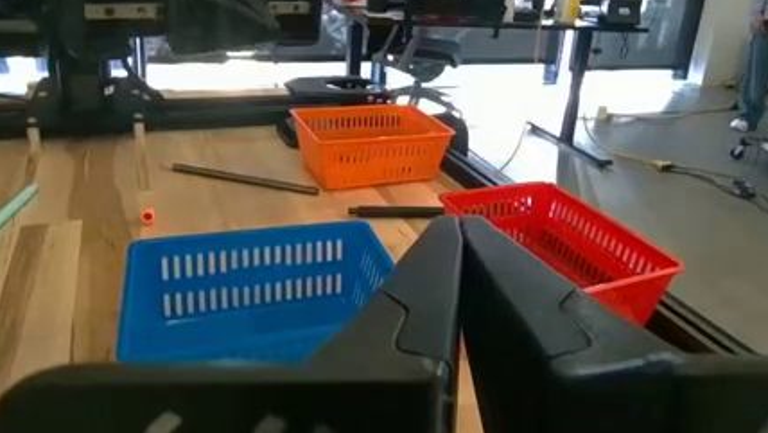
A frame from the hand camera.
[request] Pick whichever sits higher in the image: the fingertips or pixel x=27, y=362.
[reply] the fingertips
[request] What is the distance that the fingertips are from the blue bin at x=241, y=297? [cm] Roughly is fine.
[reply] 30 cm
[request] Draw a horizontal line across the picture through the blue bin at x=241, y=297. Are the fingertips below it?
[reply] no
